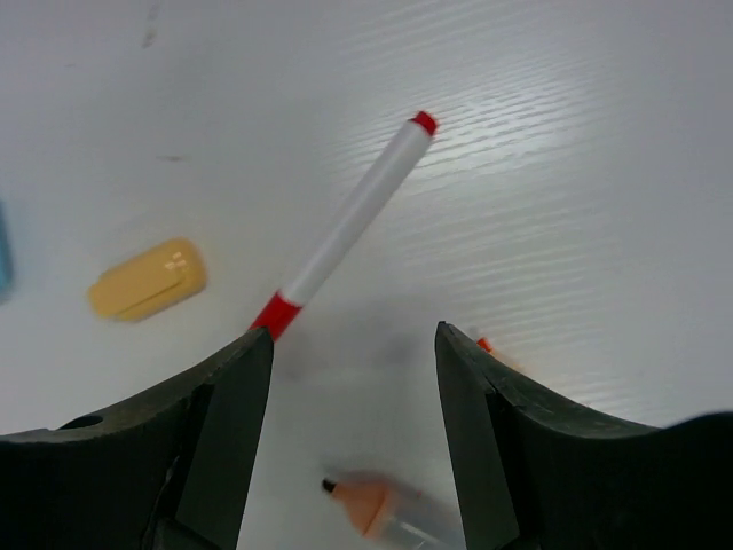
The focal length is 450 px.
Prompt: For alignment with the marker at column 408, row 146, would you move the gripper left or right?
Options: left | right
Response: right

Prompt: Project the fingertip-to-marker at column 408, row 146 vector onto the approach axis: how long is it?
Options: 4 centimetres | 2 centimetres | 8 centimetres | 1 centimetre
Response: 8 centimetres

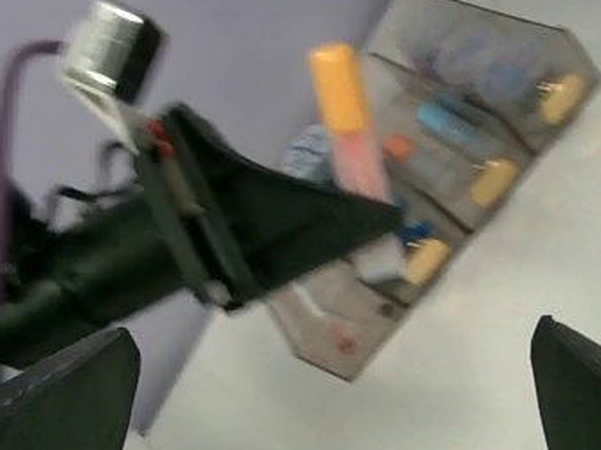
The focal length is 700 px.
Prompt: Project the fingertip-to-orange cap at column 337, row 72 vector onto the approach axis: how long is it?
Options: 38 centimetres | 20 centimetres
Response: 20 centimetres

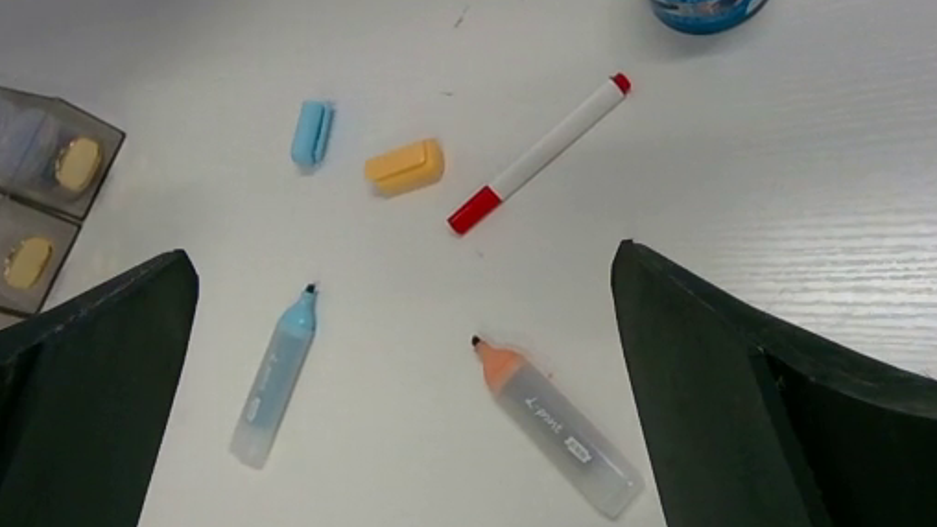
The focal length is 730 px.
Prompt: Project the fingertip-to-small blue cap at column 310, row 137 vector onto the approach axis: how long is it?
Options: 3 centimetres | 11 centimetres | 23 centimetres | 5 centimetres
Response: 23 centimetres

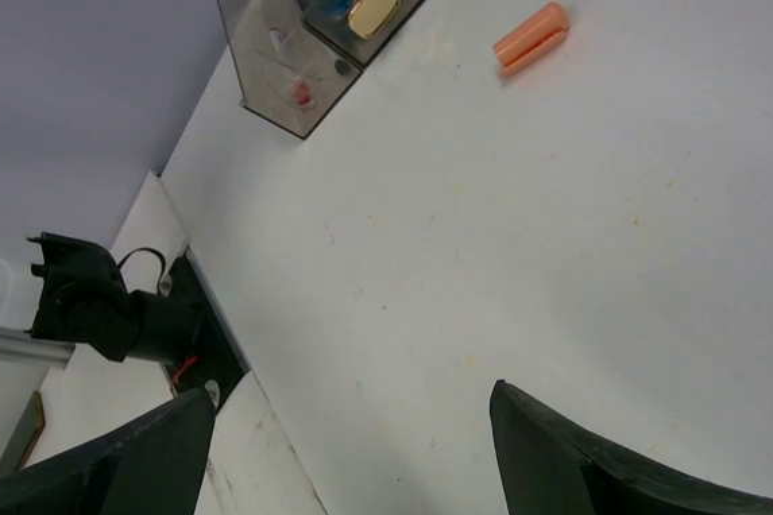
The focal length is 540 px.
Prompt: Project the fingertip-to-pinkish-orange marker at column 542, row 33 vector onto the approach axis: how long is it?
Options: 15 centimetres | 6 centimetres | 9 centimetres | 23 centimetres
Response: 23 centimetres

